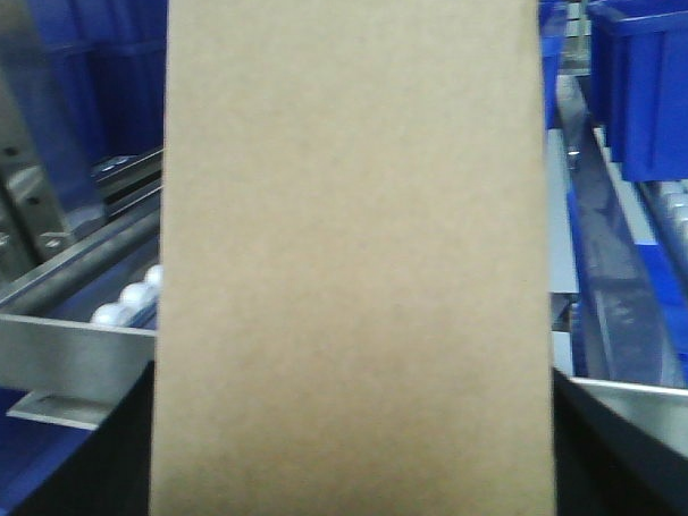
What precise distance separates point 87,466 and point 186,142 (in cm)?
4.9

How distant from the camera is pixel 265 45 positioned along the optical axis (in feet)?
0.279

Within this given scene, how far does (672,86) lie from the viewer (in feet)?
1.782

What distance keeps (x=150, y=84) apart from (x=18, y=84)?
0.381m

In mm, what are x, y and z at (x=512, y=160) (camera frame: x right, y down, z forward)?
(25, -14, 83)

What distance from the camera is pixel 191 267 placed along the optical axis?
0.085m

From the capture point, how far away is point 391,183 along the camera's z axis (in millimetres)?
82

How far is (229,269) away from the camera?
0.277ft

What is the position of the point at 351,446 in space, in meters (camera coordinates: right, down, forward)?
(0.001, 0.027, 0.082)

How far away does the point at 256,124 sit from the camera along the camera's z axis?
85mm

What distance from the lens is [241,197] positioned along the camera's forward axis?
0.084 m

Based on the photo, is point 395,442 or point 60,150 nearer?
point 395,442

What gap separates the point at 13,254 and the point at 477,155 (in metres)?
0.532

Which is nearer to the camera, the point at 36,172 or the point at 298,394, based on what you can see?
the point at 298,394

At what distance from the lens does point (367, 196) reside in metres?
0.083
